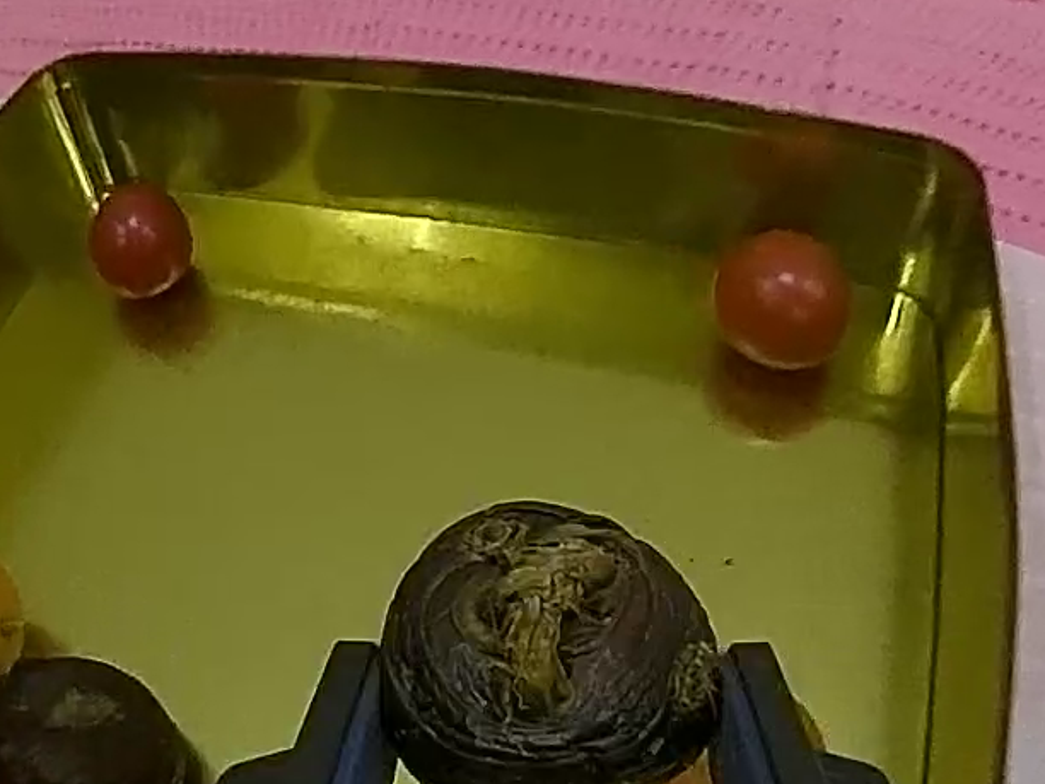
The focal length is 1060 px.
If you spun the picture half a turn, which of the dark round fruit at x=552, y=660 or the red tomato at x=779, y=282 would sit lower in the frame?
the red tomato
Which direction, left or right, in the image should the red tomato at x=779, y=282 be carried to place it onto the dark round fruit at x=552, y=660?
left
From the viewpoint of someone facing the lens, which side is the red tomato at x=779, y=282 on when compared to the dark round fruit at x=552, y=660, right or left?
left
